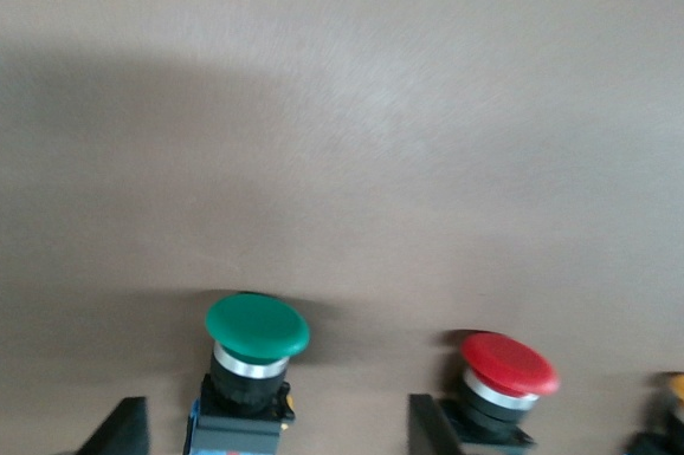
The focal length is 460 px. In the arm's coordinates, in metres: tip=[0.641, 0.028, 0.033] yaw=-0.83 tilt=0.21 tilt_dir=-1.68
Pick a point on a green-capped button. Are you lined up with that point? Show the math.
Green-capped button: pixel (249, 391)
Spot straight below the gripper: (276, 396)
Error right in the image ~ -0.009 m
Error up in the image ~ 0.006 m
Image right, in the arm's axes = (cos(yaw), sin(yaw)) = (cos(-0.83), sin(-0.83)) = (0.675, -0.738)
Image up, in the arm's axes = (-sin(yaw), cos(yaw)) = (0.738, 0.675)
Move = error right * image right + error up * image up = -0.009 * (0.675, -0.738) + 0.006 * (0.738, 0.675) = (-0.002, 0.011) m
Goal = tip + move = (0.641, 0.028) + (-0.002, 0.011) = (0.639, 0.039) m
Length of the move = sqrt((-0.002)**2 + 0.011**2) = 0.011 m
Lined up (within 0.02 m)? 0.011 < 0.02, so yes
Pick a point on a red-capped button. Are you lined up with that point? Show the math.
Red-capped button: pixel (504, 370)
Spot straight below the gripper: (276, 396)
Error right in the image ~ 0.091 m
Error up in the image ~ 0.001 m
Image right, in the arm's axes = (cos(yaw), sin(yaw)) = (cos(-0.83), sin(-0.83)) = (0.675, -0.738)
Image up, in the arm's axes = (-sin(yaw), cos(yaw)) = (0.738, 0.675)
Move = error right * image right + error up * image up = 0.091 * (0.675, -0.738) + 0.001 * (0.738, 0.675) = (0.062, -0.066) m
Goal = tip + move = (0.641, 0.028) + (0.062, -0.066) = (0.703, -0.038) m
Length of the move = sqrt(0.062**2 + (-0.066)**2) = 0.091 m
Lined up (within 0.02 m)? 0.091 >= 0.02, so no
